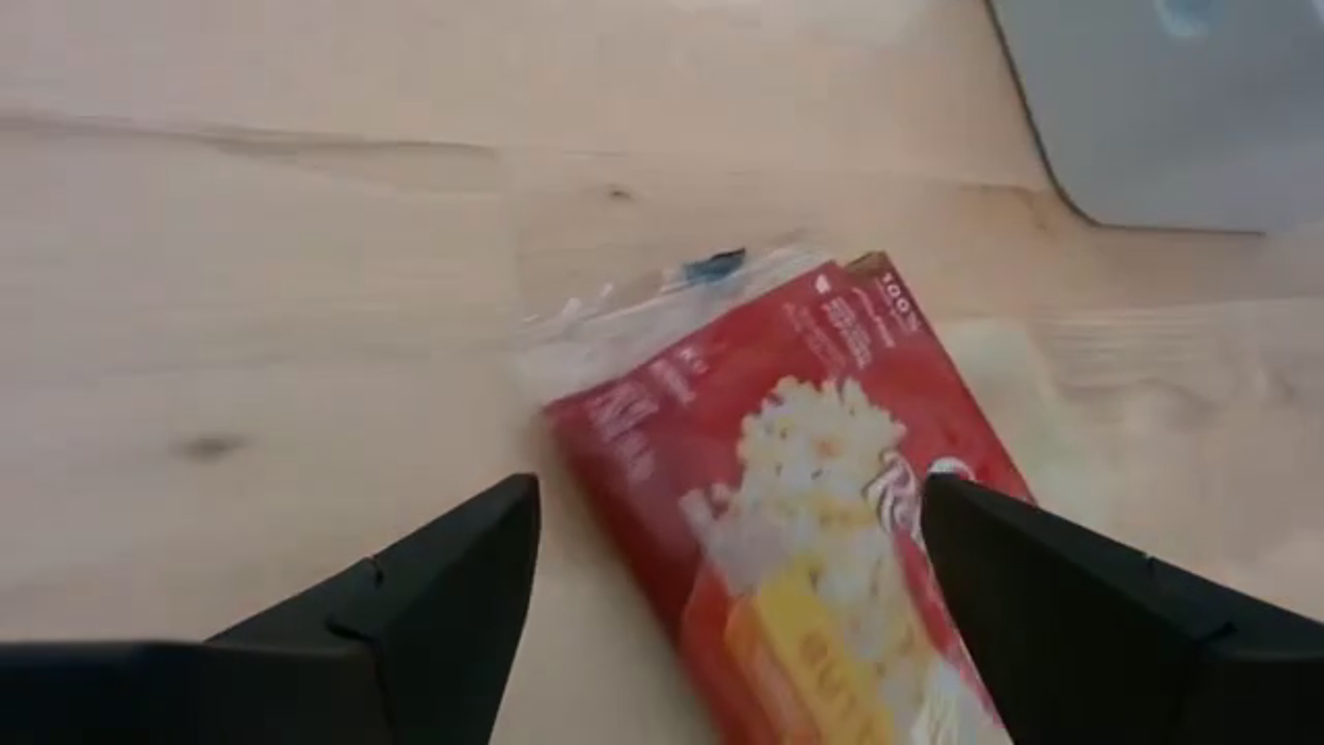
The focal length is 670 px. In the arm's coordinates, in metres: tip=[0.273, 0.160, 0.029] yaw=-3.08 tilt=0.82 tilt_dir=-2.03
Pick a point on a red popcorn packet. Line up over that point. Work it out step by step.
Red popcorn packet: pixel (751, 392)
Going straight down, the gripper lands at: (661, 514)
Error right in the image ≈ 0.020 m
Error up in the image ≈ 0.027 m
Image right, in the arm's axes = (cos(yaw), sin(yaw)) = (cos(-3.08), sin(-3.08)) = (-0.998, -0.062)
Image up, in the arm's axes = (-sin(yaw), cos(yaw)) = (0.062, -0.998)
Move = error right * image right + error up * image up = 0.020 * (-0.998, -0.062) + 0.027 * (0.062, -0.998) = (-0.018, -0.028) m
Goal = tip + move = (0.273, 0.160) + (-0.018, -0.028) = (0.255, 0.132) m
Distance to move = sqrt((-0.018)^2 + (-0.028)^2) = 0.033 m
Already lined up (within 0.02 m)? 0.033 >= 0.02, so no
